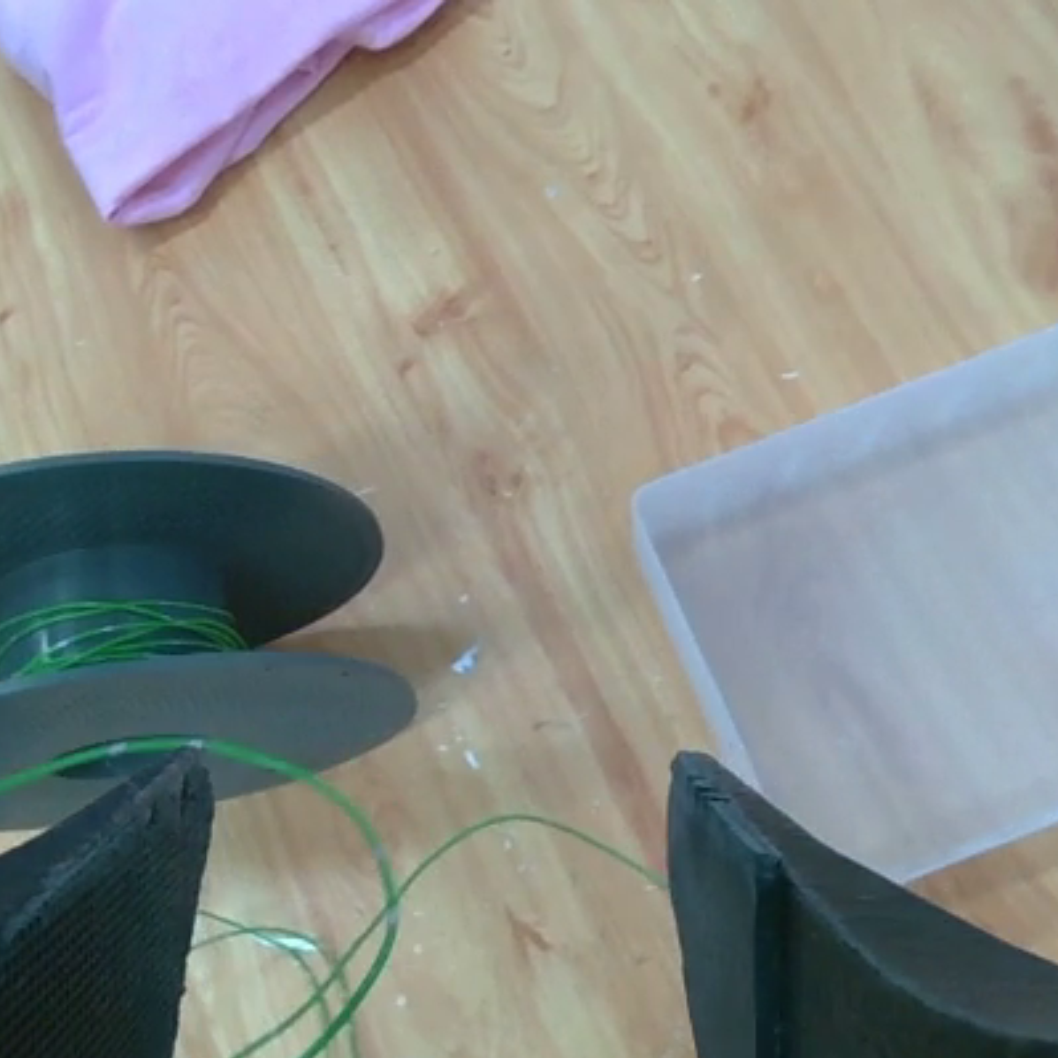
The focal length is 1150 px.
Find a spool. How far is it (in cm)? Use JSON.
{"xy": [221, 542], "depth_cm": 38.1}
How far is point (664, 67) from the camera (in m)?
0.56
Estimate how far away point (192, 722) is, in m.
0.35
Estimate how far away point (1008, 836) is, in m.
0.41
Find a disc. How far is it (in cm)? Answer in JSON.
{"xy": [314, 709], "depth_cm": 37.9}
